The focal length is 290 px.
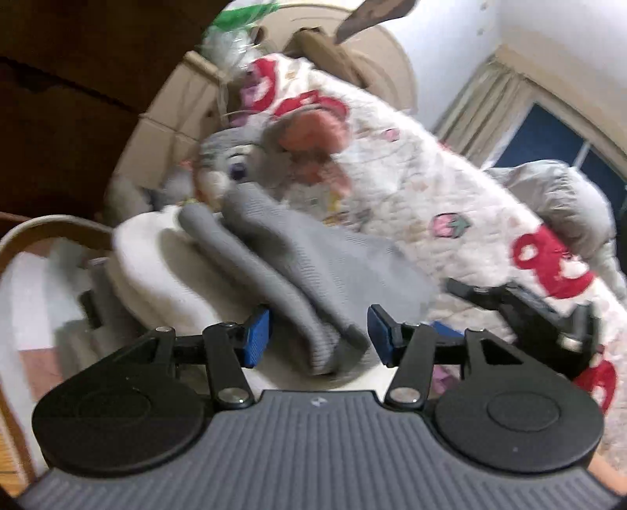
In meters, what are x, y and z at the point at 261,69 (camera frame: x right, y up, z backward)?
(-0.135, 0.423, -0.601)

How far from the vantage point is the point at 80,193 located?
0.298 metres

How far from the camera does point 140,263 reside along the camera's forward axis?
179mm

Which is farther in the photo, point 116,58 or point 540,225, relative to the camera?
point 540,225

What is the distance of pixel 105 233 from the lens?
1.127 ft

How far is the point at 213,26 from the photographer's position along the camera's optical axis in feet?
1.489

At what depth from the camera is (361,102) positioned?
0.716m

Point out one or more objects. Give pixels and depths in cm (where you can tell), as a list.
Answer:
- quilt (412, 188): 59.3 cm
- grey sock (298, 267)

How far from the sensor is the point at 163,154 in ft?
1.987

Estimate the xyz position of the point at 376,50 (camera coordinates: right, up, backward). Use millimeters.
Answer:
(278, 913, -1127)

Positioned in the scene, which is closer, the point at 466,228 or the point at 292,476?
the point at 292,476

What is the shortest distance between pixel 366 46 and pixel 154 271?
4.362 feet

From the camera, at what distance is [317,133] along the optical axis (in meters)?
0.464

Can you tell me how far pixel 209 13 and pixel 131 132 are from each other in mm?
184

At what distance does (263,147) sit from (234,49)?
10.53 inches

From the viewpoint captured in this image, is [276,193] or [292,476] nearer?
[292,476]

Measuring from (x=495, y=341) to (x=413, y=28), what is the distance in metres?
1.696

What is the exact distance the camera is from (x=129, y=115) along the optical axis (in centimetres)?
28.6
